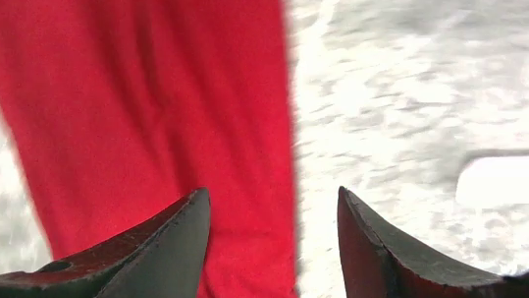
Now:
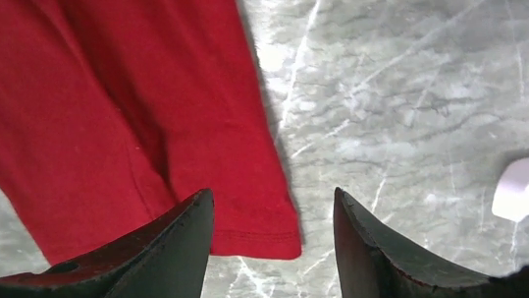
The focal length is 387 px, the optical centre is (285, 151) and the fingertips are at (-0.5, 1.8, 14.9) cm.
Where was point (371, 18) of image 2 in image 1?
[364, 32]
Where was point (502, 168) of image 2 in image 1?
[465, 166]
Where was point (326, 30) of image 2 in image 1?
[328, 40]
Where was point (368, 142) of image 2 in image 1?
[356, 138]
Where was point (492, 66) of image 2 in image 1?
[457, 77]
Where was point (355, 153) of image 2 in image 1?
[344, 148]
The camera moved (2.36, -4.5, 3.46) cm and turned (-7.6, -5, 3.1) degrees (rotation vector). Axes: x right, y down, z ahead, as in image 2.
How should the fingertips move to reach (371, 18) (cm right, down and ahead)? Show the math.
Match in image 1: (364, 32)
Lens distortion: small
Without the rotation = (364, 32) rotated by (7.6, 5, -3.1) degrees = (397, -36)
Shift in y = -36 - 18 = -54 px
Pixels from centre = -36 - 151 = -187 px
Depth = (focal length × move down - pixels from centre × move ahead) / shift = (387 × (-4.5) - (-187) × 3.46) / (-54) = (-1741.5 - (-647.02)) / (-54) = -1094.48 / (-54) = 20.3 cm
Right of the camera = (x - centre x) × depth / focal length = (371 - 285) × 20.3 / 387 = 4.5 cm
Down from the camera = (y - centre y) × depth / focal length = (18 - 151) × 20.3 / 387 = -7.0 cm
Offset = (right, down, depth) - fingertips = (4.5, -7.0, 20.3) - (-0.5, 1.8, 14.9) = (5.0, -8.8, 5.4) cm
Is that point where the fingertips would close? no
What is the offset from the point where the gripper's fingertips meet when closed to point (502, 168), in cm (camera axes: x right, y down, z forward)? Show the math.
Match in image 1: (465, 166)
Lens distortion: small
Without the rotation = (465, 166) rotated by (7.6, 5, -3.1) degrees = (508, 103)
Shift in y = 103 - 168 = -65 px
Pixels from centre = 103 - 151 = -48 px
Depth = (focal length × move down - pixels from centre × move ahead) / shift = (387 × (-4.5) - (-48) × 3.46) / (-65) = (-1741.5 - (-166.08)) / (-65) = -1575.42 / (-65) = 24.2 cm
Right of the camera = (x - centre x) × depth / focal length = (502 - 285) × 24.2 / 387 = 13.6 cm
Down from the camera = (y - centre y) × depth / focal length = (168 - 151) × 24.2 / 387 = 1.1 cm
Offset = (right, down, depth) - fingertips = (13.6, 1.1, 24.2) - (-0.5, 1.8, 14.9) = (14.1, -0.7, 9.3) cm
Is that point where the fingertips would close? no
